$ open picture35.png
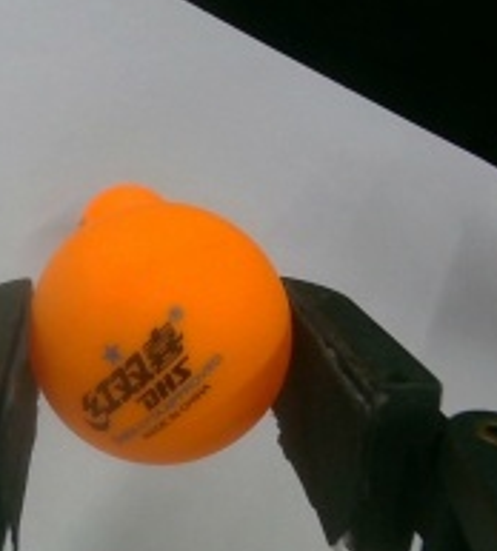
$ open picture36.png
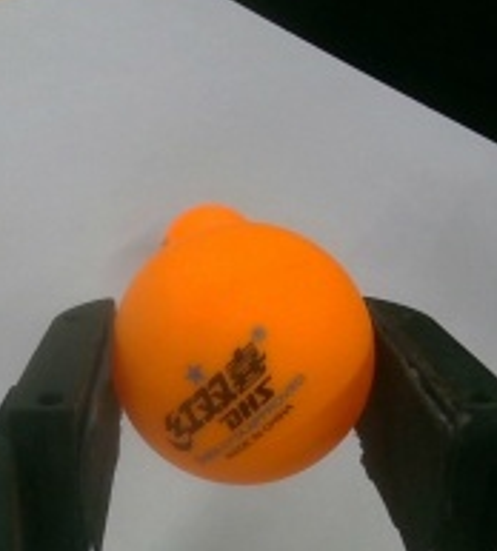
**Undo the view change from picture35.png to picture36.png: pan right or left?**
right

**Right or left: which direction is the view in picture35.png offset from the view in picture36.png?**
right

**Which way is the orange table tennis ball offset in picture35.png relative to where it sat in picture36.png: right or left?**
left

